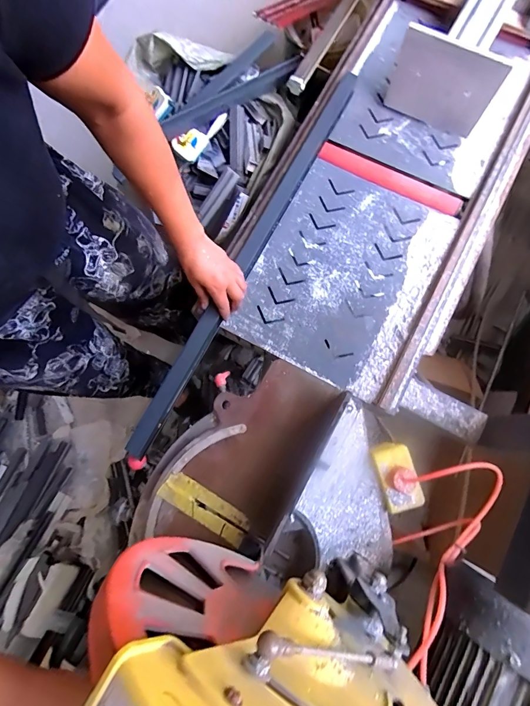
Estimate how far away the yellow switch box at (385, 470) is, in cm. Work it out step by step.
Endpoints: (386, 442), (407, 510)
Actual size: about 11.8 cm
Size in pixels = sqrt((407 - 386)^2 + (510 - 442)^2) = 71 px
Focal length: about 370 px
Depth = focal length * actual size / size in pixels = 370 * 11.8 / 71 = 61.5 cm
